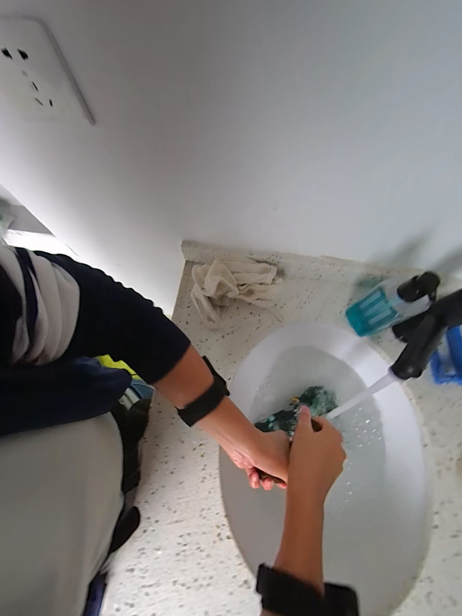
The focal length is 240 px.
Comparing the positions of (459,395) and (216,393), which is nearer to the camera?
(216,393)

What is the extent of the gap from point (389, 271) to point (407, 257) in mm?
35

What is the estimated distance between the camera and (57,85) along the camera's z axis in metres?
0.237

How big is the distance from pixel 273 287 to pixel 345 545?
41.0cm

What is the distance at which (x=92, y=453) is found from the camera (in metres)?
0.225

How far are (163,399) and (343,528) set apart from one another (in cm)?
35.4

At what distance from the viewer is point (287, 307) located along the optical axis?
46.2cm

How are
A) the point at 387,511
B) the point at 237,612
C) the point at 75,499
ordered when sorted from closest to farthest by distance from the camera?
the point at 75,499
the point at 237,612
the point at 387,511

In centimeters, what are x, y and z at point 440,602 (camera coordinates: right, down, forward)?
(27.0, 38.0, 31.0)

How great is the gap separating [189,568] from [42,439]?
1.021ft

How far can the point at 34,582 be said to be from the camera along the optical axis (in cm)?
13.8

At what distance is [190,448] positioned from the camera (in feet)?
1.225

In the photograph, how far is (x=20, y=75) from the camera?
0.234 m

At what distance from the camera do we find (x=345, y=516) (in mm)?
399

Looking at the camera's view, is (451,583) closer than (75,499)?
No

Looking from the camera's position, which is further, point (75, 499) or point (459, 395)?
point (459, 395)

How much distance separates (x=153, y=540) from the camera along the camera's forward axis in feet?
1.094

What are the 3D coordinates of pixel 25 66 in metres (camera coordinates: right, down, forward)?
(-0.193, -0.226, 0.227)

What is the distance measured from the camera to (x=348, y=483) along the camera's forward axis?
43.5 cm

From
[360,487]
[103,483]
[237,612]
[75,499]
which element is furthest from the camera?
[360,487]

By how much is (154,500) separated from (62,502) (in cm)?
22.7

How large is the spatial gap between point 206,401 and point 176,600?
266 millimetres

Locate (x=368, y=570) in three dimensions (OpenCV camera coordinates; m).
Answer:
(0.193, 0.367, 0.337)
